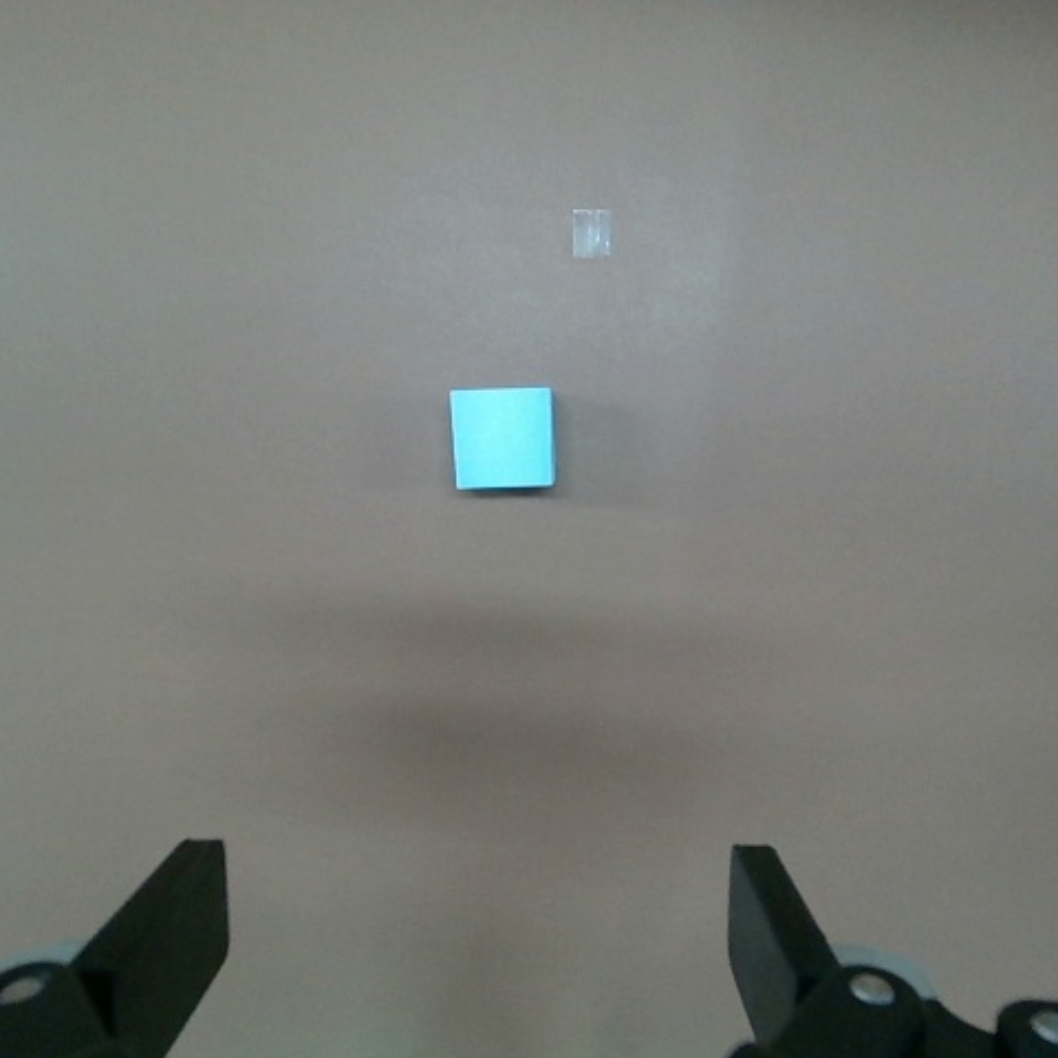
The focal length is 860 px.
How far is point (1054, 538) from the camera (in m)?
0.59
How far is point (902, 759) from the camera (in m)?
0.61
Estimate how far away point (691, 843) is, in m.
0.63
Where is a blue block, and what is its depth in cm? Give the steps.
Pixel: (501, 437)
Edges: (452, 439), (554, 439)
Span in pixels = 554 - 452 = 102 px
True span: about 6.3 cm
Distance = focal length * true span / span in pixels = 860 * 6.3 / 102 = 53.1 cm
